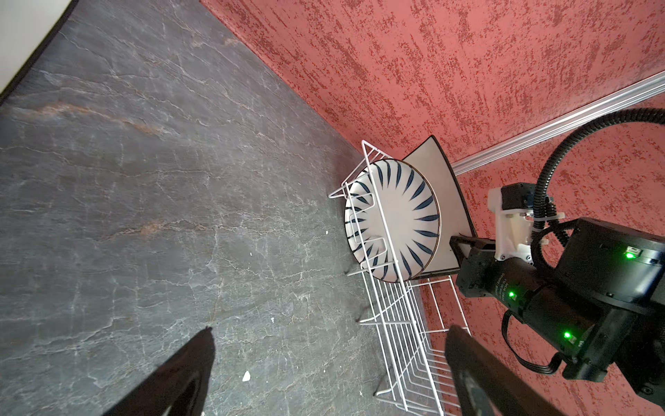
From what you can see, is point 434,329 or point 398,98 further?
point 434,329

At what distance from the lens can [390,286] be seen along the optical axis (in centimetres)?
55.1

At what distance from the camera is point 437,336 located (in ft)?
2.254

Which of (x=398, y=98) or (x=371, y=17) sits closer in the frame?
(x=371, y=17)

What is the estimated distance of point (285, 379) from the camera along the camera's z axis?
27.8 cm

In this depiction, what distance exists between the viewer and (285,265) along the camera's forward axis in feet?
1.094

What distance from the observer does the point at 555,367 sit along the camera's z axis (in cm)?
23.2

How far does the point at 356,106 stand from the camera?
0.583m

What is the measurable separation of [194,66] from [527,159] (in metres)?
0.885

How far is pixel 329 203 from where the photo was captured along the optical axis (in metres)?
0.476

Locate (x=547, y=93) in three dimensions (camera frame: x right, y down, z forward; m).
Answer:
(0.548, -0.266, 0.589)

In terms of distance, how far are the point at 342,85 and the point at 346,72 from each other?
0.099 feet

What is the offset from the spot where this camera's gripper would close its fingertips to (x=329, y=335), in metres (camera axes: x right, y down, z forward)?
(-0.001, 0.134, 0.264)

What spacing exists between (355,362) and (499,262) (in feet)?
0.860

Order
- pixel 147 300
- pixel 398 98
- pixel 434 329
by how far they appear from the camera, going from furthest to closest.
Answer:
pixel 434 329 > pixel 398 98 > pixel 147 300

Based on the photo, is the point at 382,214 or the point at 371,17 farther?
the point at 371,17

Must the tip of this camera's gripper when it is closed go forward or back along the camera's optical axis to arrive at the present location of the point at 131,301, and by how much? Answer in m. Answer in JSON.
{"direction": "forward", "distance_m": 0.098}

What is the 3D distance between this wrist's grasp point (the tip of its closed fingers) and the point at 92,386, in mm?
190

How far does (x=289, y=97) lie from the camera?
47.9 centimetres

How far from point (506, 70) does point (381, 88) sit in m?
0.279

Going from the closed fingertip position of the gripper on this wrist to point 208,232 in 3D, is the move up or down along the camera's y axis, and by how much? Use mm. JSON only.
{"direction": "up", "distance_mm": 24}

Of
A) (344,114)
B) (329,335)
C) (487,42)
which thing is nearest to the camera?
(329,335)

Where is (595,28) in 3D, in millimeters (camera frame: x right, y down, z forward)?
(517, -325, 456)

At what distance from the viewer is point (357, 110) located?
23.42 inches

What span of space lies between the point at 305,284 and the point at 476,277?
0.771 ft

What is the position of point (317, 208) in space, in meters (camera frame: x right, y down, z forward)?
(-0.024, 0.003, 0.438)

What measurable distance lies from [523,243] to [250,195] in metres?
0.358
